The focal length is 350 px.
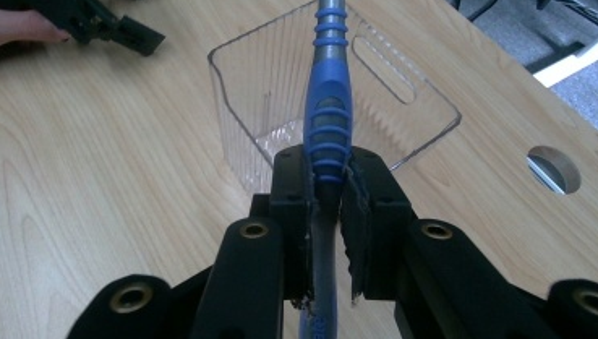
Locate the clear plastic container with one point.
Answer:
[271, 88]

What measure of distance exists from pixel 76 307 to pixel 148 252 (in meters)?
0.050

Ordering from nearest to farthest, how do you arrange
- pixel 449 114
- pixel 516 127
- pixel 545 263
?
pixel 449 114 < pixel 545 263 < pixel 516 127

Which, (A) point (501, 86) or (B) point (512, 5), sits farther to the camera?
(B) point (512, 5)

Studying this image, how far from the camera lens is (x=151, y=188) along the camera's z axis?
0.843 ft

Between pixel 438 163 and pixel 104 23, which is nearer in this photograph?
pixel 104 23

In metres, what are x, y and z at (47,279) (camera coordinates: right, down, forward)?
(-0.159, 0.070, 0.218)

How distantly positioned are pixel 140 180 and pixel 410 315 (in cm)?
23.3

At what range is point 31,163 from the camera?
0.251m

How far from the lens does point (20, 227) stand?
22.9cm

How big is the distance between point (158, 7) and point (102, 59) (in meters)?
0.085

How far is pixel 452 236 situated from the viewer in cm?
7.2

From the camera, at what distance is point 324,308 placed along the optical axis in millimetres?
99

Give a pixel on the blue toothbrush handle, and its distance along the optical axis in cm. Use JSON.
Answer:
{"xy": [328, 119], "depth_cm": 9.6}

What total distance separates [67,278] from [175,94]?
161 millimetres

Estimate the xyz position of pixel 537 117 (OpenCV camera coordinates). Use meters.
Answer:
(0.238, -0.052, 0.355)

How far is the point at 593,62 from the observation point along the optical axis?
145.5cm

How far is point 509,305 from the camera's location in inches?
2.15

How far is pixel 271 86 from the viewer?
0.245m
